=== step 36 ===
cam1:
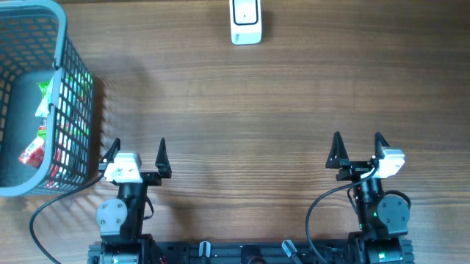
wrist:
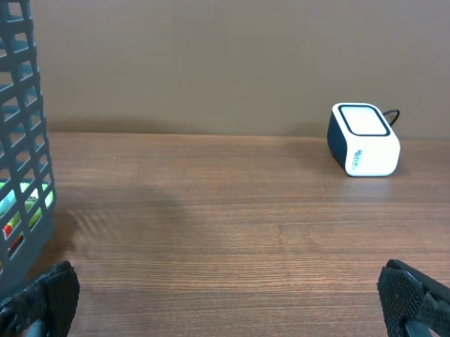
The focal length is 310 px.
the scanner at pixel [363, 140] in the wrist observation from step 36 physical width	11.4 cm
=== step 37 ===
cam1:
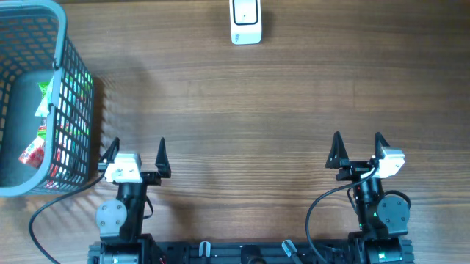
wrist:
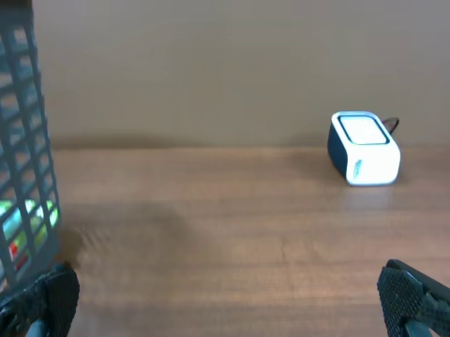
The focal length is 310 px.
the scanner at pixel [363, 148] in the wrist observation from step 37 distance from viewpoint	48.4 cm
